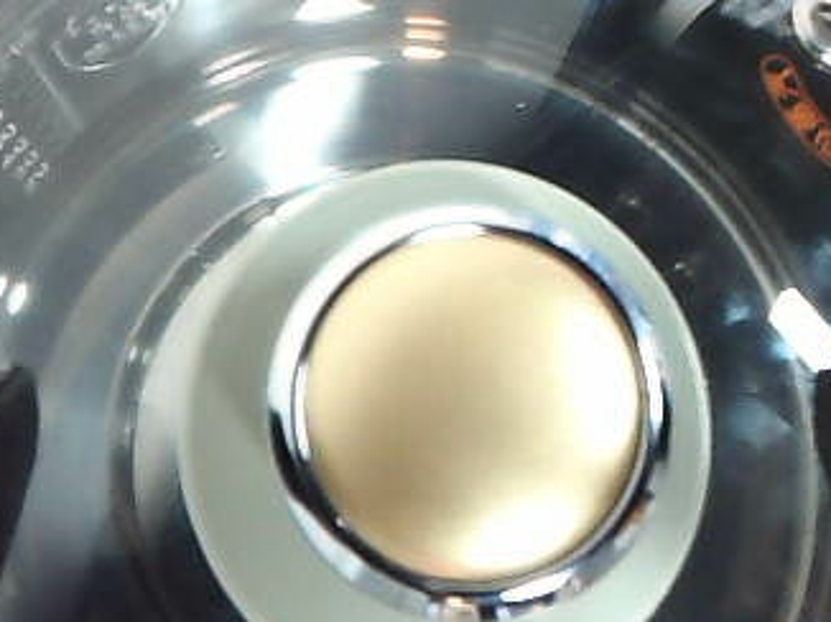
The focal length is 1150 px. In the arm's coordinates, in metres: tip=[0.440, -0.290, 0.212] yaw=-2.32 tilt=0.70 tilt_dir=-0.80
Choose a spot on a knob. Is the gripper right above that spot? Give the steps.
Knob: pixel (462, 421)
Where the gripper would land: (429, 398)
Offset right in the image ~ 0.003 m
Offset up in the image ~ -0.004 m
Image right, in the arm's axes = (cos(yaw), sin(yaw)) = (cos(-2.32), sin(-2.32)) = (-0.681, -0.732)
Image up, in the arm's axes = (-sin(yaw), cos(yaw)) = (0.732, -0.681)
Move = offset right * image right + offset up * image up = 0.003 * (-0.681, -0.732) + (-0.004) * (0.732, -0.681) = (-0.005, 0.001) m
New position = tip + move = (0.440, -0.290) + (-0.005, 0.001) = (0.435, -0.289) m
Length of the move = sqrt((-0.005)**2 + 0.001**2) = 0.005 m
Lined up (within 0.02 m)? 0.005 < 0.02, so yes
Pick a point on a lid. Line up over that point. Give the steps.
Lid: pixel (108, 138)
Where the gripper would land: (429, 398)
Offset right in the image ~ -0.060 m
Offset up in the image ~ 0.062 m
Image right, in the arm's axes = (cos(yaw), sin(yaw)) = (cos(-2.32), sin(-2.32)) = (-0.681, -0.732)
Image up, in the arm's axes = (-sin(yaw), cos(yaw)) = (0.732, -0.681)
Move = offset right * image right + offset up * image up = -0.060 * (-0.681, -0.732) + 0.062 * (0.732, -0.681) = (0.086, 0.002) m
New position = tip + move = (0.440, -0.290) + (0.086, 0.002) = (0.526, -0.288) m
Length of the move = sqrt(0.086**2 + 0.002**2) = 0.086 m
Already lined up (within 0.02 m)? 0.086 >= 0.02, so no
